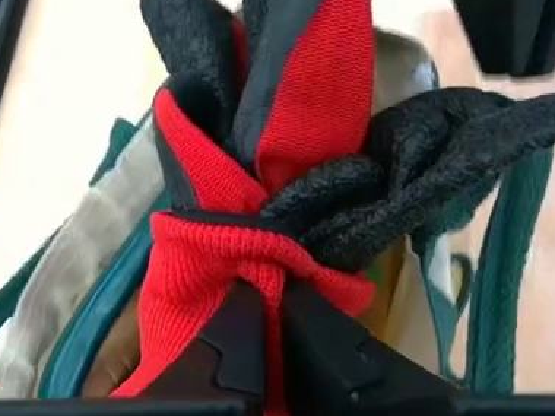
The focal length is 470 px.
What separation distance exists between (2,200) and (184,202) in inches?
11.60

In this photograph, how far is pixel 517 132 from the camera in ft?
0.341

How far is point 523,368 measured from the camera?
0.235m

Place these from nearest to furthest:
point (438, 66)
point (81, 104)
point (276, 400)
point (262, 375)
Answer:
point (262, 375) → point (276, 400) → point (438, 66) → point (81, 104)

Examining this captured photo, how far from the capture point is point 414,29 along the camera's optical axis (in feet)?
0.960

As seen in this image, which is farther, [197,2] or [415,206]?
[197,2]

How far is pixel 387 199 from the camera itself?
10.5 cm

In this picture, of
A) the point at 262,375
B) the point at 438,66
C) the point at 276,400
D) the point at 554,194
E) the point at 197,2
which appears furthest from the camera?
the point at 438,66

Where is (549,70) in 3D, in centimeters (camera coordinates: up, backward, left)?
(3.4, -12.6, -6.7)

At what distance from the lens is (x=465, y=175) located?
103mm

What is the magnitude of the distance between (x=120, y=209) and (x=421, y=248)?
0.267 feet

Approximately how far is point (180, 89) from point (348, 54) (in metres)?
0.040

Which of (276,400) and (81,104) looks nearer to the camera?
(276,400)

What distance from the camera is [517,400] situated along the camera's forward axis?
3.8 cm

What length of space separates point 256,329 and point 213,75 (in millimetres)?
65

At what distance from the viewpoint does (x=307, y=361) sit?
74mm

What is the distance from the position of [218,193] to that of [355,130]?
3.3 centimetres

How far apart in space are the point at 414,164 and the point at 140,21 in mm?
303

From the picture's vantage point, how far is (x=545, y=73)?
0.412ft

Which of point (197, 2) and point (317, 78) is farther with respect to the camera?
point (197, 2)

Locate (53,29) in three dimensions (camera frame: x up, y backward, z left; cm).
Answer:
(14.6, -36.5, 18.3)

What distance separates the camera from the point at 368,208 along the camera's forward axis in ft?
0.341

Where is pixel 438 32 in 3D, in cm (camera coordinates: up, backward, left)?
(10.2, -28.8, -9.3)
